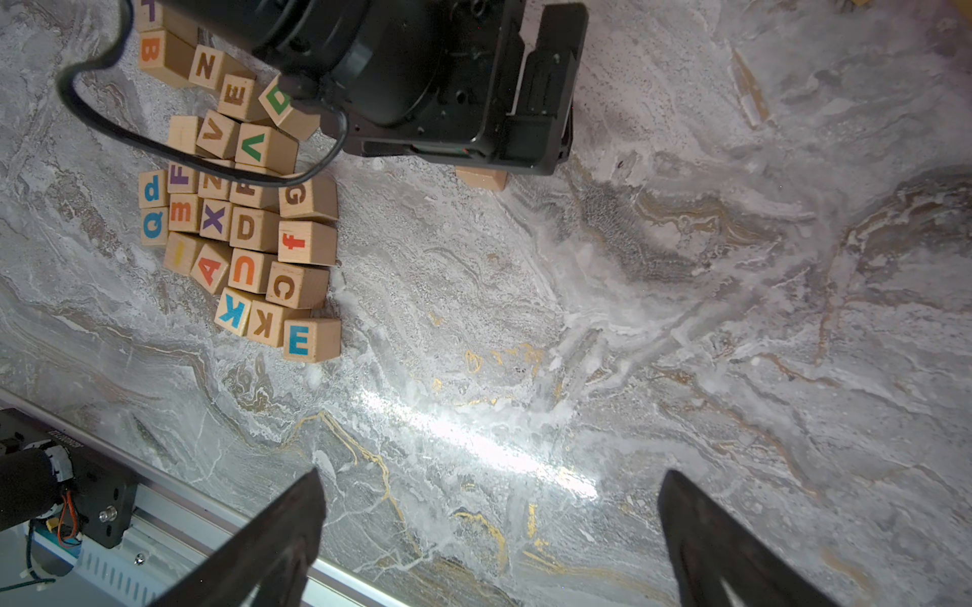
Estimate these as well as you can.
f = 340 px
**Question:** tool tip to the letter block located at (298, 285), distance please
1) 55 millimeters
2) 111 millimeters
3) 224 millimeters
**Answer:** 3

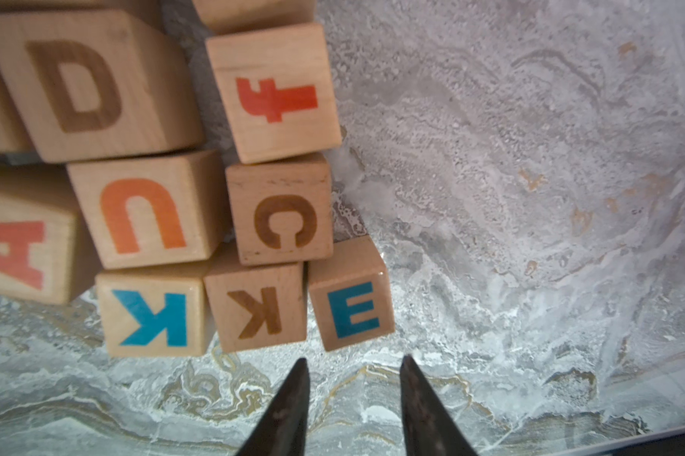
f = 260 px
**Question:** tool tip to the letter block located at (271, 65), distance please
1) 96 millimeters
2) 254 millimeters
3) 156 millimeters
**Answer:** 1

